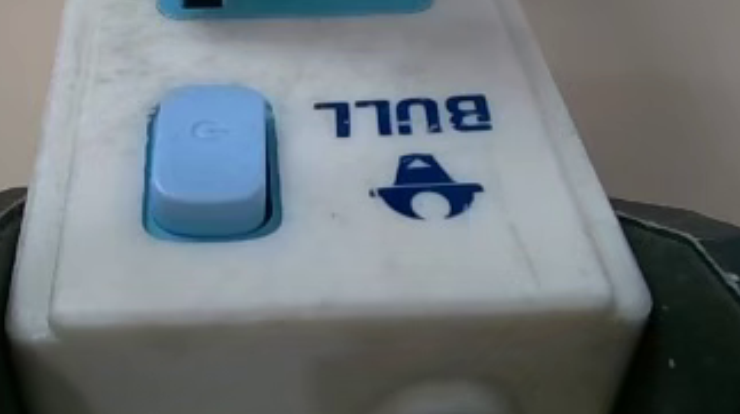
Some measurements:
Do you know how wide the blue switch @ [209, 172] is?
Approx. 0.010 m.
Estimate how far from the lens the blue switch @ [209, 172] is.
Approx. 0.078 m.
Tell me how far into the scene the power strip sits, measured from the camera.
Approx. 0.075 m.
